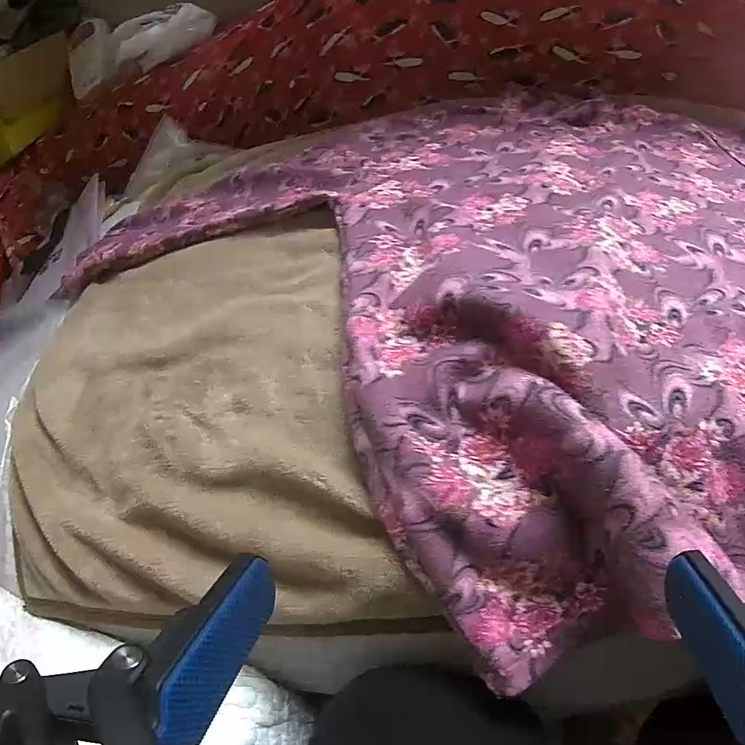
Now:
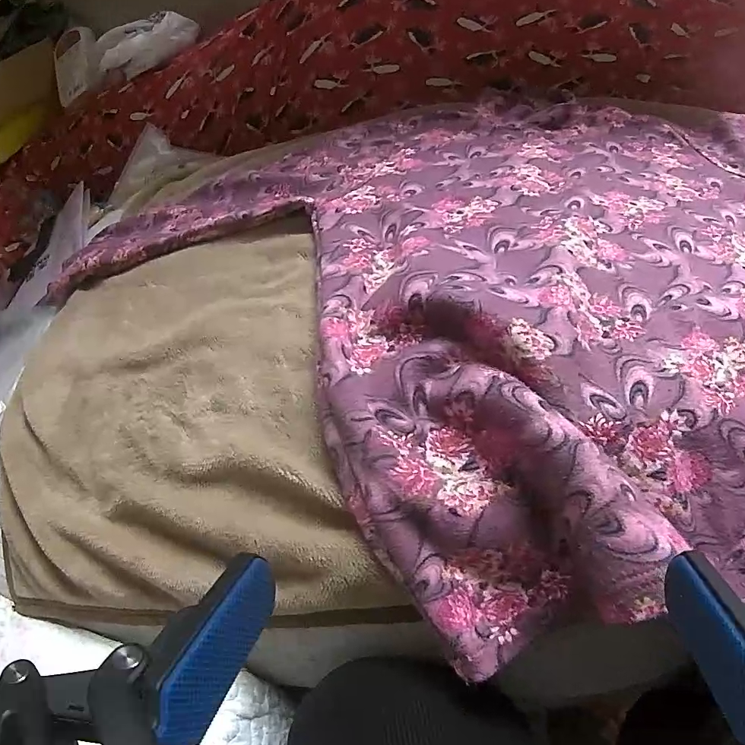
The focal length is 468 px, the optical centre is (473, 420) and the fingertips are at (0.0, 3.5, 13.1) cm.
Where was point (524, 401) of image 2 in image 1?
[564, 409]
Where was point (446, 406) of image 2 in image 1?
[481, 411]
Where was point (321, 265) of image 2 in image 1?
[347, 262]
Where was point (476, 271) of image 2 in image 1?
[509, 271]
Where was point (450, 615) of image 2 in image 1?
[484, 629]
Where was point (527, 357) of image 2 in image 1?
[566, 363]
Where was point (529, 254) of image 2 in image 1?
[563, 254]
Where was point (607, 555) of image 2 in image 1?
[648, 570]
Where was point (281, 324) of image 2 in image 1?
[304, 323]
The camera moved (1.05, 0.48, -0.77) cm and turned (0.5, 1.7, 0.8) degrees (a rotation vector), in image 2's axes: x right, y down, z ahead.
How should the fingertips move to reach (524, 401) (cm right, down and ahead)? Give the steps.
Match in image 1: (564, 409)
Lens distortion: small
Corrected for the turn = (564, 409) rotated by (-0.5, -1.7, -0.8) degrees = (550, 412)
Parallax in x = 550 - 524 = 26 px
Pixels from centre = 550 - 473 = 77 px
Depth = (focal length · move right - pixels from centre · move ahead) / parallax = (468 · 1.05 - 77 · (-0.77)) / 26 = (491.4 - (-59.29)) / 26 = 550.69 / 26 = 21.2 cm
Right of the camera = (x - centre x) · depth / focal length = (524 - 473) · 21.2 / 468 = 2.3 cm
Down from the camera = (y - centre y) · depth / focal length = (401 - 420) · 21.2 / 468 = -0.9 cm
Offset = (right, down, depth) - fingertips = (2.3, -0.9, 21.2) - (0.0, 3.5, 13.1) = (2.3, -4.4, 8.1) cm
Between the fingers? no
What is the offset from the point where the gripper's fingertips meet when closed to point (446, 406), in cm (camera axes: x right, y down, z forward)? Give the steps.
Match in image 1: (481, 411)
Lens distortion: small
Corrected for the turn = (481, 411) rotated by (-0.5, -1.7, -0.8) degrees = (467, 415)
Parallax in x = 467 - 446 = 21 px
Pixels from centre = 467 - 473 = -6 px
Depth = (focal length · move right - pixels from centre · move ahead) / parallax = (468 · 1.05 - (-6) · (-0.77)) / 21 = (491.4 - 4.62) / 21 = 486.78 / 21 = 23.2 cm
Right of the camera = (x - centre x) · depth / focal length = (446 - 473) · 23.2 / 468 = -1.3 cm
Down from the camera = (y - centre y) · depth / focal length = (406 - 420) · 23.2 / 468 = -0.7 cm
Offset = (right, down, depth) - fingertips = (-1.3, -0.7, 23.2) - (0.0, 3.5, 13.1) = (-1.3, -4.2, 10.1) cm
Between the fingers? no
